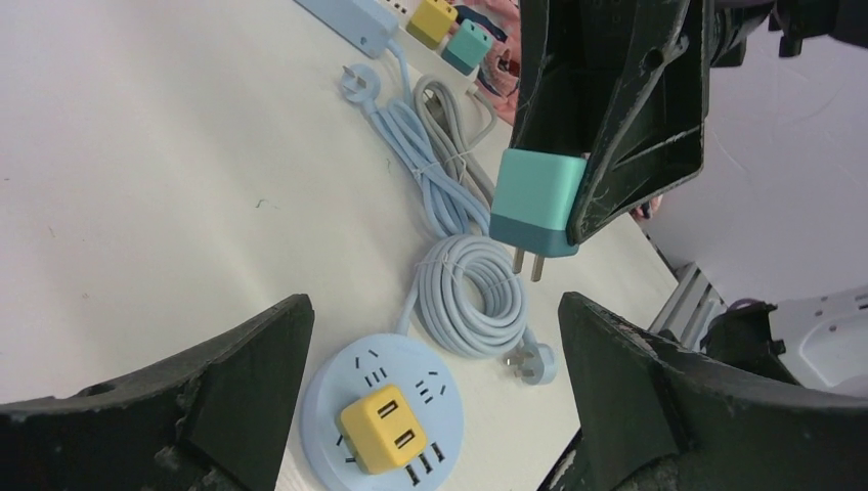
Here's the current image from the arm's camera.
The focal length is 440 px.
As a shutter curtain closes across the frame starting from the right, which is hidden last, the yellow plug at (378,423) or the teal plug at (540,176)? the yellow plug
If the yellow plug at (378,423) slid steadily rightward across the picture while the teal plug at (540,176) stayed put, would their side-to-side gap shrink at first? yes
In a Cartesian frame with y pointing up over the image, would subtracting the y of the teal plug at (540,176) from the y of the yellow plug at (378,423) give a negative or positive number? negative
